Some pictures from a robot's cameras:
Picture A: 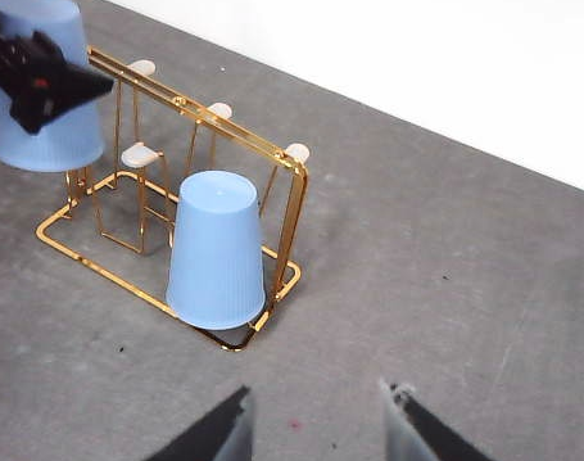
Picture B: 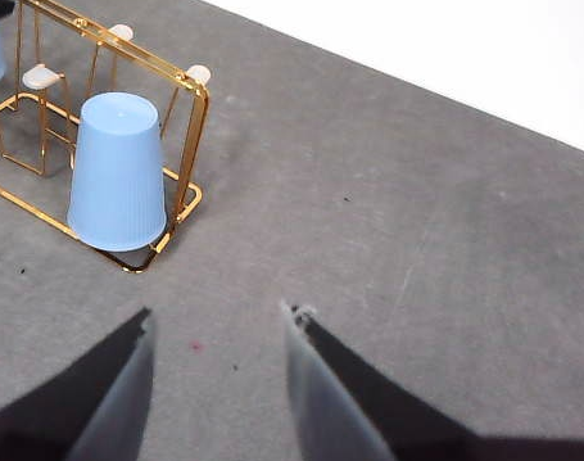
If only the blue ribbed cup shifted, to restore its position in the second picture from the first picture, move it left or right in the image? Left
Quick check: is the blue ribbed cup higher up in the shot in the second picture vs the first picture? Yes
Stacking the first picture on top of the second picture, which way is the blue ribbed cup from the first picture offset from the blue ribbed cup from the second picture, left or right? Right
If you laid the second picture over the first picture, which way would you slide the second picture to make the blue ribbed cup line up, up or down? Down
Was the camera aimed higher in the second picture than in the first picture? No
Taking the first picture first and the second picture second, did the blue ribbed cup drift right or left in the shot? Left
